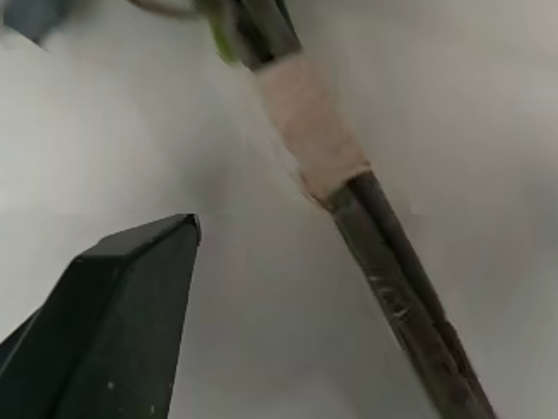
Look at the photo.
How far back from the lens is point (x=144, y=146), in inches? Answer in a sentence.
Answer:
The camera is separated from point (x=144, y=146) by 5.5 inches.
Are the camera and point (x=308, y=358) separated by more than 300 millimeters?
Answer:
no
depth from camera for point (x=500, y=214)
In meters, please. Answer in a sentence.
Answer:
From the viewpoint of this photo, point (x=500, y=214) is 0.139 meters away.
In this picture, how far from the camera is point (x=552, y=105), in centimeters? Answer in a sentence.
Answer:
Relative to the camera, point (x=552, y=105) sits at a depth of 14.6 centimeters.
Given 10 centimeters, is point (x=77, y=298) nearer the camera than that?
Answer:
yes
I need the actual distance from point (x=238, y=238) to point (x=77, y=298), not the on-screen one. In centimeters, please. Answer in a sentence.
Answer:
Taking depth into account, point (x=238, y=238) and point (x=77, y=298) are 6.2 centimeters apart.
